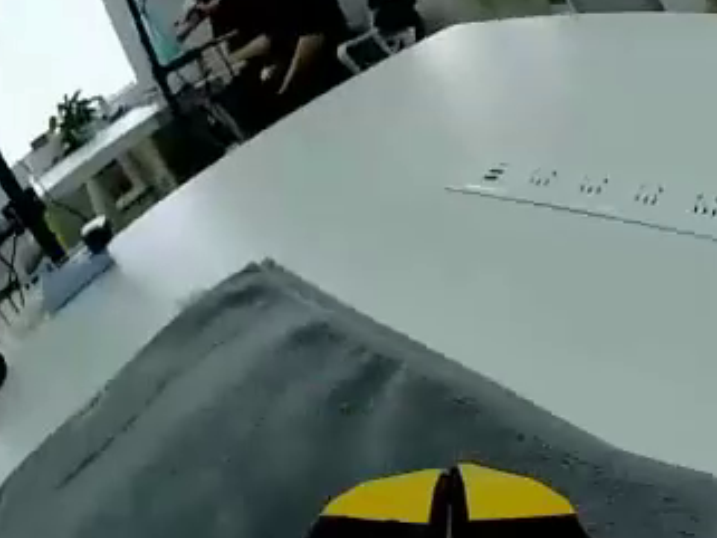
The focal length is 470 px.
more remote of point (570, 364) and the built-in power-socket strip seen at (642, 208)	built-in power-socket strip seen at (642, 208)
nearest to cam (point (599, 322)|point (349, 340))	point (599, 322)
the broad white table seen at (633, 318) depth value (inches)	8.4
